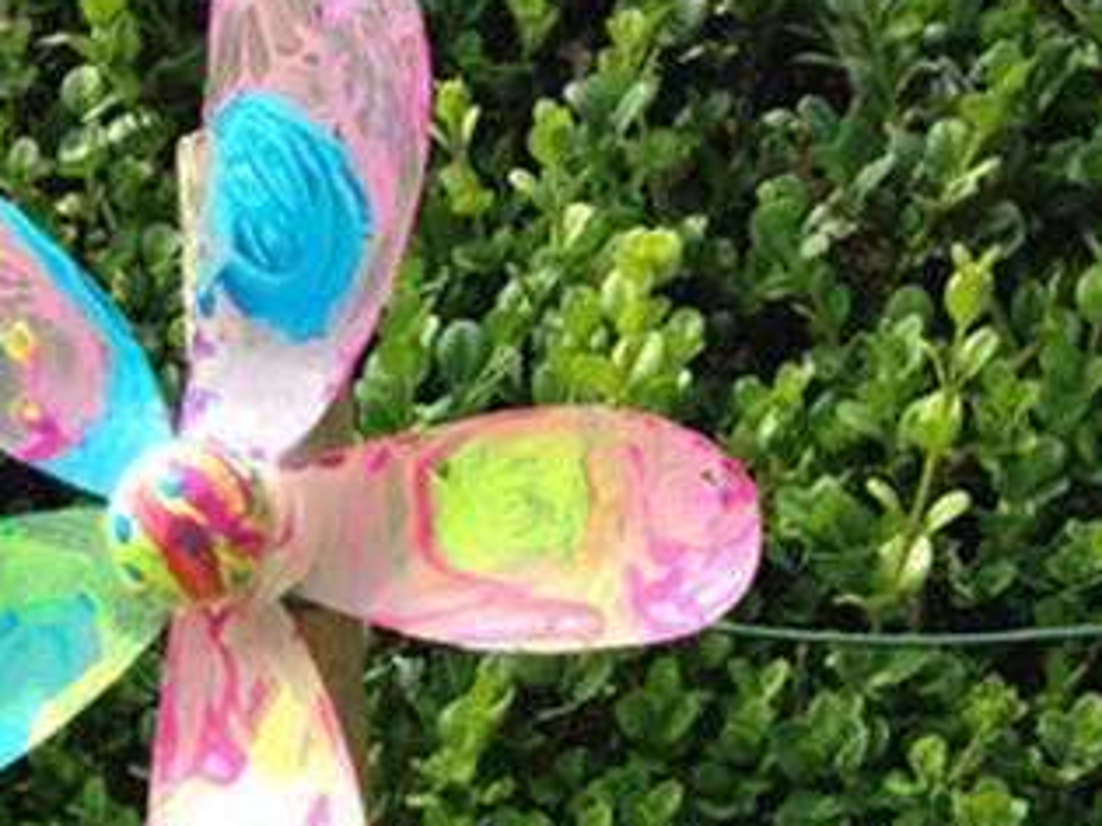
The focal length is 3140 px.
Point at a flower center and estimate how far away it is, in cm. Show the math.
Position in the image: (194, 523)
Edge pixels: (113, 495), (271, 547)
Size in pixels = √((271 − 113)² + (547 − 495)²) = 166 px
Real size ≈ 5.7 cm
Depth = focal length × real size / size in pixels = 3140 × 5.7 / 166 = 107.8 cm
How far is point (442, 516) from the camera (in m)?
1.095
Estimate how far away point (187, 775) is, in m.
1.096
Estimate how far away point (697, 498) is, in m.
1.057
